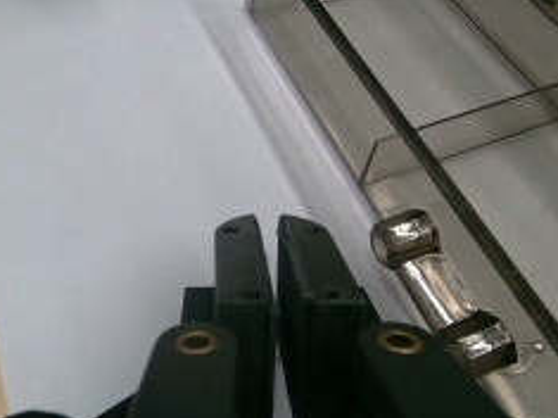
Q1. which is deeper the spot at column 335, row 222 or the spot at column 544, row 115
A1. the spot at column 544, row 115

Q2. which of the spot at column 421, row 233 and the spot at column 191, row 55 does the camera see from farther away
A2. the spot at column 191, row 55

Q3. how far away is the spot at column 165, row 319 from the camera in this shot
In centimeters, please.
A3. 11.2 cm

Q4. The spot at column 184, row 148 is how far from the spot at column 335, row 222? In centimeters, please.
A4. 4.5 cm

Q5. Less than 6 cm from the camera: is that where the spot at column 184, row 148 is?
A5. no

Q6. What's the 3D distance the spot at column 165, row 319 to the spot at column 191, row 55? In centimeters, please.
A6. 8.5 cm

